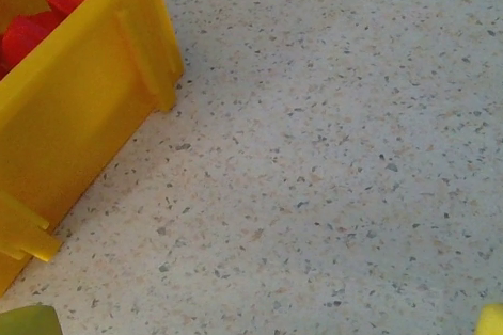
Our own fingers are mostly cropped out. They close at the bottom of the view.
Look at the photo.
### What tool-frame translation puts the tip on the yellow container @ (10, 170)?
left 8.7 centimeters, then up 1.0 centimeters, then forward 5.8 centimeters

